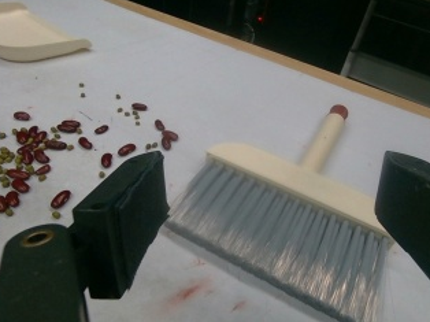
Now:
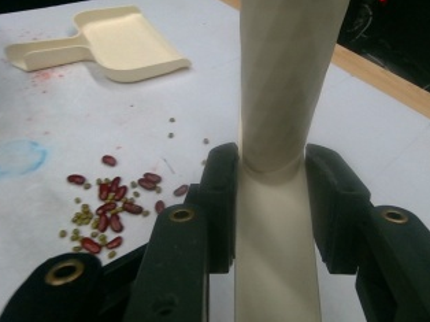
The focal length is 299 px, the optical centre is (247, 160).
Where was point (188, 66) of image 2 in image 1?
[88, 47]
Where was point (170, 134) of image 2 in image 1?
[82, 95]
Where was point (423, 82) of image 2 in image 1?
hidden
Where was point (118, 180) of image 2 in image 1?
[35, 128]
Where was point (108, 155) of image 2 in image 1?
[20, 113]
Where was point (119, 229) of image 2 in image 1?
[46, 160]
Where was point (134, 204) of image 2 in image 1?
[58, 142]
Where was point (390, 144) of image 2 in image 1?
[274, 88]
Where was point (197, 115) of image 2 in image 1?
[106, 81]
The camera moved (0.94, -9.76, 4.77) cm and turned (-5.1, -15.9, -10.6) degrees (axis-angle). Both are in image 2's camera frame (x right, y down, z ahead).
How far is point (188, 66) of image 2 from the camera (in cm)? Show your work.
In image 1: (88, 47)
Lens distortion: small
Without the rotation = (88, 47) rotated by (5.1, 15.9, 10.6) degrees = (202, 9)
Disparity in y = 9 - 66 = -57 px
Pixels from centre = 9 - 160 = -151 px
Depth = (focal length * move down - pixels from centre * move ahead) / disparity = (299 * (-9.76) - (-151) * 4.77) / (-57) = (-2918.24 - (-720.27)) / (-57) = -2197.97 / (-57) = 38.6 cm
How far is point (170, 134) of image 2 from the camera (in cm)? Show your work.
In image 1: (82, 95)
Lens distortion: small
Without the rotation = (82, 95) rotated by (5.1, 15.9, 10.6) degrees = (190, 54)
Disparity in y = 54 - 134 = -80 px
Pixels from centre = 54 - 160 = -106 px
Depth = (focal length * move down - pixels from centre * move ahead) / disparity = (299 * (-9.76) - (-106) * 4.77) / (-80) = (-2918.24 - (-505.62)) / (-80) = -2412.62 / (-80) = 30.2 cm
